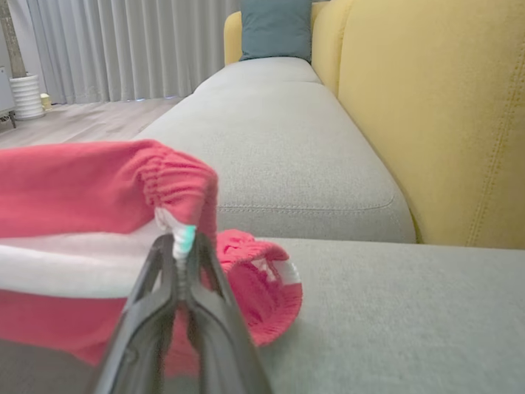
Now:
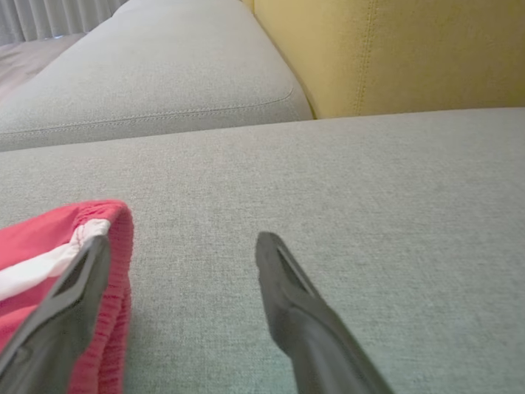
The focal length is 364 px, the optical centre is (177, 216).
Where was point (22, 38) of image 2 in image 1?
[108, 98]
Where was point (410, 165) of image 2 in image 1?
out of view
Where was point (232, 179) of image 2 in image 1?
[356, 330]
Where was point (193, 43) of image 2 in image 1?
[282, 132]
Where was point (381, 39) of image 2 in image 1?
[512, 162]
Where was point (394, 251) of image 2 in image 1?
out of view
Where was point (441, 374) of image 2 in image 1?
out of view
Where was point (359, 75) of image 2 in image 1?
[480, 196]
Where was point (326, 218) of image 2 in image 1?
out of view
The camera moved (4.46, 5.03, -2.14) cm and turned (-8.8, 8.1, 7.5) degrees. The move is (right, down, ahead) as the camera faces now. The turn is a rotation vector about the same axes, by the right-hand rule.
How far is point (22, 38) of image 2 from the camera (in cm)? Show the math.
Match in image 1: (108, 98)
Lens distortion: small
Without the rotation = (108, 98) rotated by (8.8, -8.1, -7.5) degrees = (26, 41)
Disparity in x = 26 - 22 = 4 px, too small to triangulate
Estimated depth: about 347.7 cm
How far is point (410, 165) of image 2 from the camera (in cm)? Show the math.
Match in image 1: out of view, so can't triangulate
Estimated depth: about 26.3 cm
